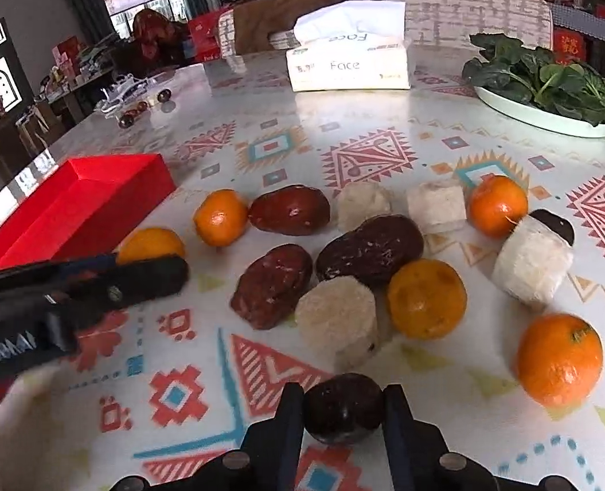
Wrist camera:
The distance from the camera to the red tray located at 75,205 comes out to 33.5 centimeters.
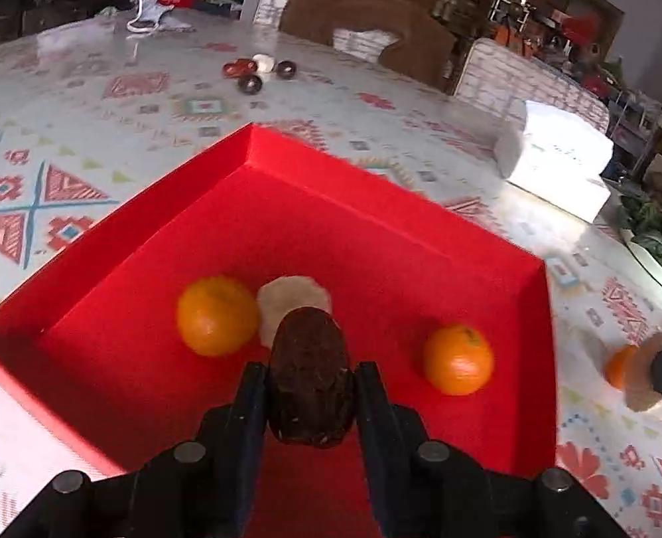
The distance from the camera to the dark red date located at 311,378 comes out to 10.4 centimeters.
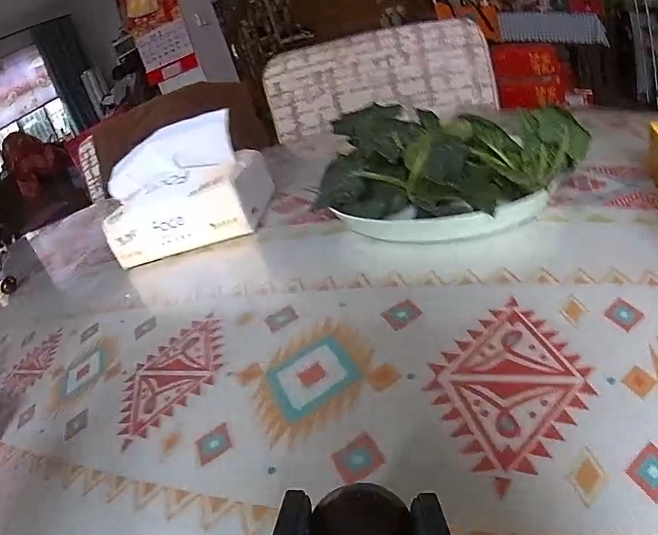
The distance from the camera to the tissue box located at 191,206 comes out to 36.6 centimeters.
